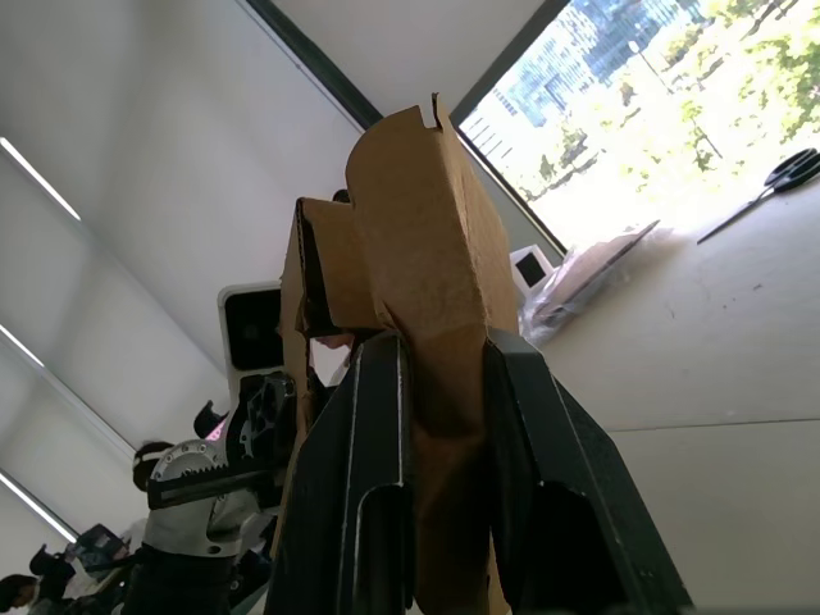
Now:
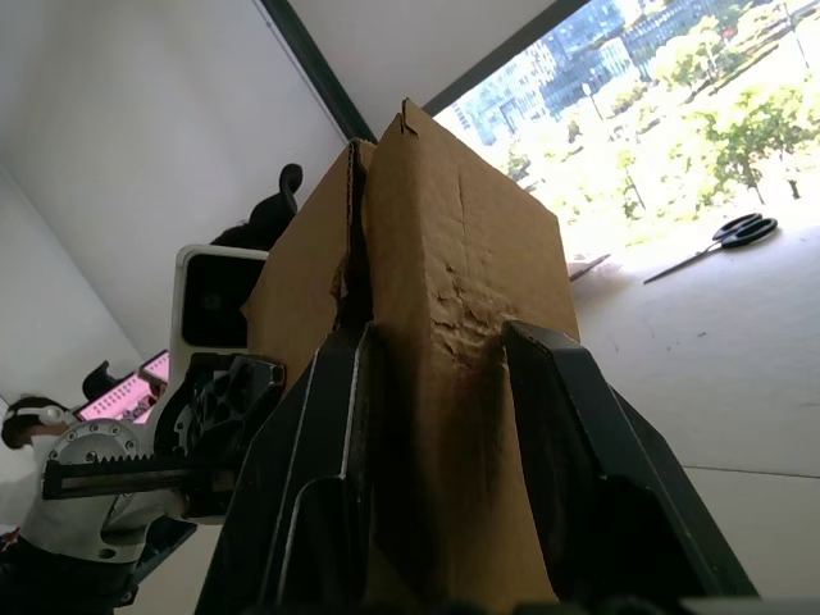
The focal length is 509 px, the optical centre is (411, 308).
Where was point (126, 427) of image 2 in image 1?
[211, 444]
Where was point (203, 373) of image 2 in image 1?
[251, 393]
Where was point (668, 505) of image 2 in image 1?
on the gripper
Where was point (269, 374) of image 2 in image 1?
[283, 388]
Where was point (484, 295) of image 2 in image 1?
moved
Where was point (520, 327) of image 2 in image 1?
on the gripper
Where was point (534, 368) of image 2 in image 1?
on the gripper
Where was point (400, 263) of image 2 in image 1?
moved
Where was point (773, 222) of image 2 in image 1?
out of view
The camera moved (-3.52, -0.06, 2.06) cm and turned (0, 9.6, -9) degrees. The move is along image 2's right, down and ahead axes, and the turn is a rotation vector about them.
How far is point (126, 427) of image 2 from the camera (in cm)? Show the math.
In image 1: (211, 444)
Lens distortion: small
Without the rotation = (211, 444) rotated by (0, -9.6, 9) degrees = (83, 413)
Parallax in x = 83 − 126 = -43 px
Pixels from centre = 83 − 411 = -328 px
Depth = (focal length × move right − pixels from centre × move ahead) ÷ parallax = (509 × (-3.52) − (-328) × 2.06) ÷ (-43) = (-1791.68 − (-675.68)) ÷ (-43) = -1116 ÷ (-43) = 26.0 cm
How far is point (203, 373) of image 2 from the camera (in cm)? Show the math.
In image 1: (251, 393)
Lens distortion: small
Without the rotation = (251, 393) rotated by (0, -9.6, 9) degrees = (139, 364)
Parallax in x = 139 − 203 = -64 px
Pixels from centre = 139 − 411 = -272 px
Depth = (focal length × move right − pixels from centre × move ahead) ÷ parallax = (509 × (-3.52) − (-272) × 2.06) ÷ (-64) = (-1791.68 − (-560.32)) ÷ (-64) = -1231.36 ÷ (-64) = 19.2 cm
